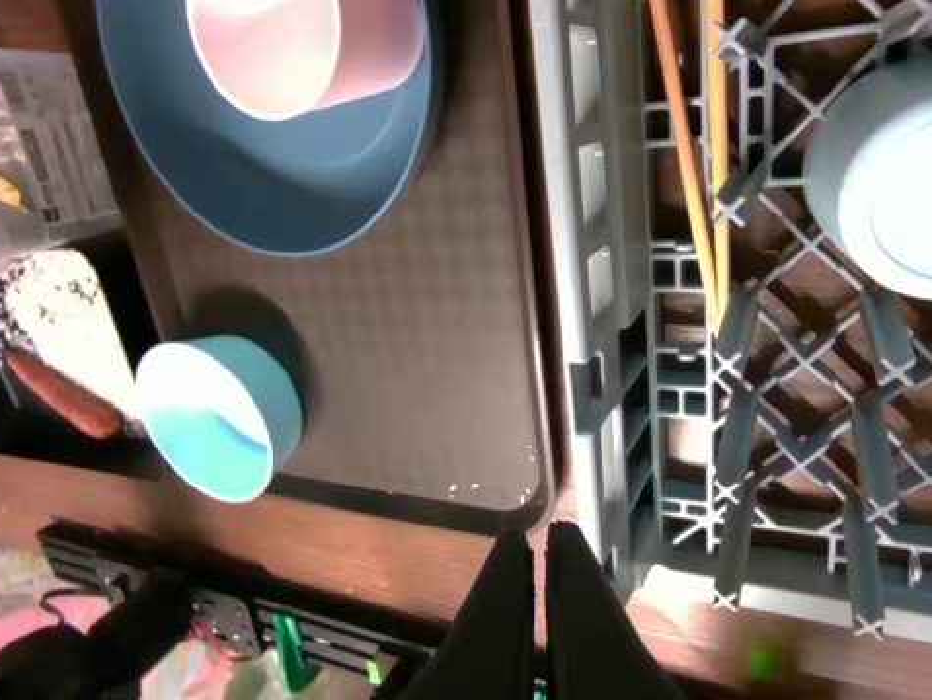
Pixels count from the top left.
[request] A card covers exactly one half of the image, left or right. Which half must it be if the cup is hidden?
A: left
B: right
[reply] A: left
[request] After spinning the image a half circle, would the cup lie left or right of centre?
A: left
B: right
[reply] B: right
